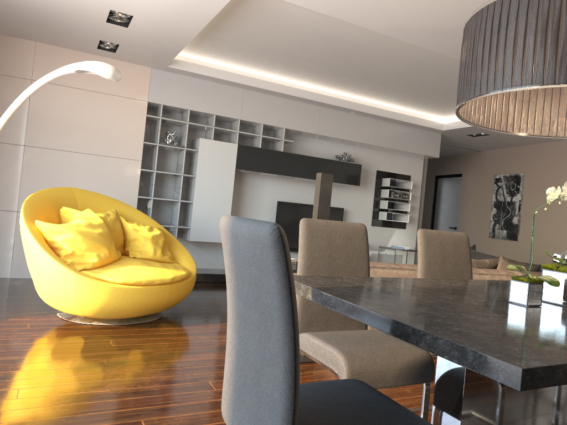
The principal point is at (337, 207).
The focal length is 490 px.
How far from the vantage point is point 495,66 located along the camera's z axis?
150cm

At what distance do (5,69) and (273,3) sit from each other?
10.1ft

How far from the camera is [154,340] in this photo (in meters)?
3.39

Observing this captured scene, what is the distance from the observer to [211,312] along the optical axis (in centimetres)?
441

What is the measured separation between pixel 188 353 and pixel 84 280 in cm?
89

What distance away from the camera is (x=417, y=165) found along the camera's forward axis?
27.2 feet

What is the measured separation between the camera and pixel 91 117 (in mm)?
5411

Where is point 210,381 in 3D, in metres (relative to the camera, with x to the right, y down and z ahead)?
(-0.71, 0.97, 2.71)

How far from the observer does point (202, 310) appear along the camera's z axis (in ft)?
14.7

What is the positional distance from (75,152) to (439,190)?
7351mm

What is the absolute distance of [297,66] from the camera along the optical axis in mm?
5738

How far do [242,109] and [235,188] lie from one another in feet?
3.56

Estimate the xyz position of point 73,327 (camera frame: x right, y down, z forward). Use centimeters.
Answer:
(-189, 86, 350)

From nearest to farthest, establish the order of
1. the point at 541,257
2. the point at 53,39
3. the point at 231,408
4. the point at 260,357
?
the point at 260,357 < the point at 231,408 < the point at 53,39 < the point at 541,257

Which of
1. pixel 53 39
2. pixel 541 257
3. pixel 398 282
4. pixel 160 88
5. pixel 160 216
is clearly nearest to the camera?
pixel 398 282

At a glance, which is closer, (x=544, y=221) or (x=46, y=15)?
(x=46, y=15)

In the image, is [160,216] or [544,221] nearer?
[160,216]

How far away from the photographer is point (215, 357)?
10.3 ft

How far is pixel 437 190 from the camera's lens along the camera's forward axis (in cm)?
1084

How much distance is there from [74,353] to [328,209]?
1.81 meters

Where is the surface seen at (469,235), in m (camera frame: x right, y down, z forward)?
(2.59, 0.54, 9.51)

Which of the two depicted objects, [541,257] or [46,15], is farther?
[541,257]

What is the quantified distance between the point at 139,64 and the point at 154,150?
39.7 inches
